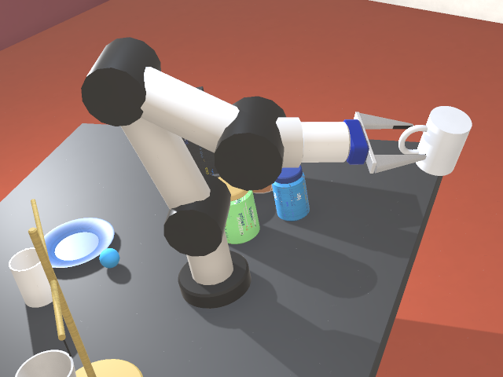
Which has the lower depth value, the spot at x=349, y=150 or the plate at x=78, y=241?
The spot at x=349, y=150.
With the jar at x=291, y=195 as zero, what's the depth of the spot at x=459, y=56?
193 centimeters.
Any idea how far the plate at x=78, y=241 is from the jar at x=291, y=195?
47 centimeters.
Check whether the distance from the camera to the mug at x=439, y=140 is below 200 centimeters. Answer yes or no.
Yes.
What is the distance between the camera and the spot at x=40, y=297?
149 centimeters.
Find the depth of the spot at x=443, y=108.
123 centimeters.
